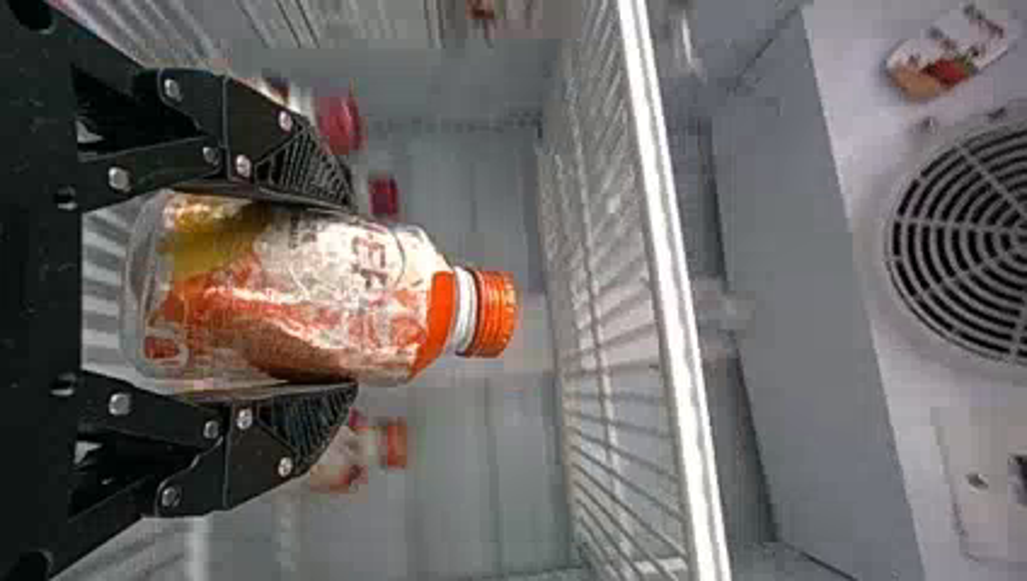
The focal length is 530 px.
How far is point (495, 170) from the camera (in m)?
0.603
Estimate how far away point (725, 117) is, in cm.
56.4
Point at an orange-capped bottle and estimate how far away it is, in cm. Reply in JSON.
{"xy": [279, 294], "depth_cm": 16.2}
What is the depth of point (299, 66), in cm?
45.6
